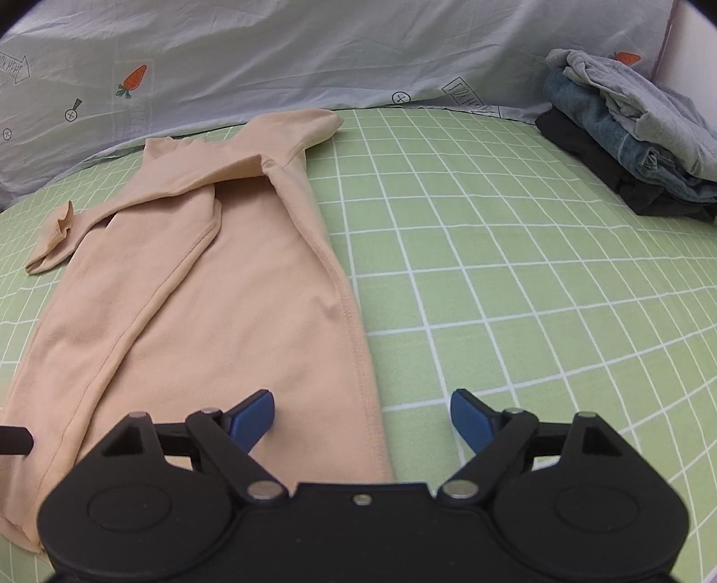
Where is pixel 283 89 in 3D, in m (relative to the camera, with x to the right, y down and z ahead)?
(-0.133, -0.356, 0.439)

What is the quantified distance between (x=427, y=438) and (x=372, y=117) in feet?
1.457

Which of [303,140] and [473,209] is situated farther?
[303,140]

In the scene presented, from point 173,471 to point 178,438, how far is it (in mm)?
27

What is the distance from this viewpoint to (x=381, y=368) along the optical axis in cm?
18.1

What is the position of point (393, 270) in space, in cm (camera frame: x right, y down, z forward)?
(1.8, -2.8, 22.8)

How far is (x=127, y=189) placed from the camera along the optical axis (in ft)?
0.874

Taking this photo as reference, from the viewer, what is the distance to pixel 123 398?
15.7cm

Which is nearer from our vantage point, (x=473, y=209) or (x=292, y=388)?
(x=292, y=388)

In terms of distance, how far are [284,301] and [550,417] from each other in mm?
174

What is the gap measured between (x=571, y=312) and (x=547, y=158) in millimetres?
281

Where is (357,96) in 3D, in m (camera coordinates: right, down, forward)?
(-0.015, -0.342, 0.455)

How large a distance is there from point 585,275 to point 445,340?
0.473 feet

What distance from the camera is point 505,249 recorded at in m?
0.244

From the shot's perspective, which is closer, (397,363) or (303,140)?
(397,363)

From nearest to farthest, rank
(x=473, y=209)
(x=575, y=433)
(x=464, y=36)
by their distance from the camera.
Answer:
(x=575, y=433) → (x=473, y=209) → (x=464, y=36)

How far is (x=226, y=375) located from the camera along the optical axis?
0.171 meters

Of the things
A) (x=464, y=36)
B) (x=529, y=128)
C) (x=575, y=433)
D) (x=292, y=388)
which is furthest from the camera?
(x=529, y=128)

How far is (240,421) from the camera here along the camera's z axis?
10.5 cm

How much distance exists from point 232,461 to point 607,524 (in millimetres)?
76

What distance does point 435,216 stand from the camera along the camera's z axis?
0.269 metres

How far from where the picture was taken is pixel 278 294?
0.210 meters

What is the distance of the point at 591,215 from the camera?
0.942 feet
